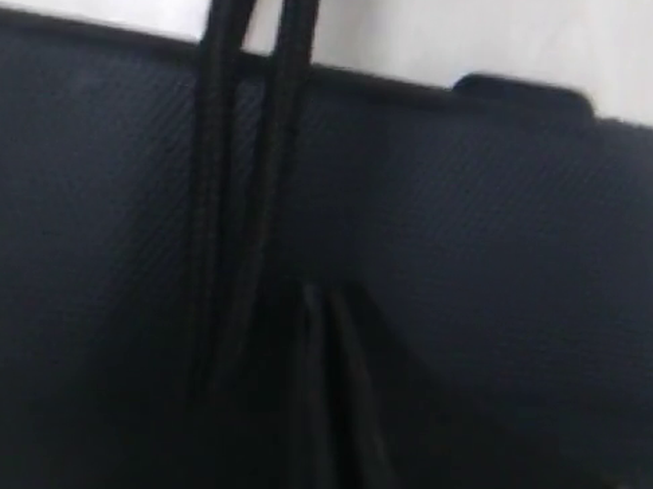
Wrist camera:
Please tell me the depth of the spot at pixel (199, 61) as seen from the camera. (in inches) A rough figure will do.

4 inches

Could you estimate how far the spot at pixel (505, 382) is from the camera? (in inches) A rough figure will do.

5 inches

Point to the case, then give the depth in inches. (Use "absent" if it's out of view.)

(539, 273), 5 inches

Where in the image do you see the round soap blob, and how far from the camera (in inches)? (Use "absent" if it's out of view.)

absent

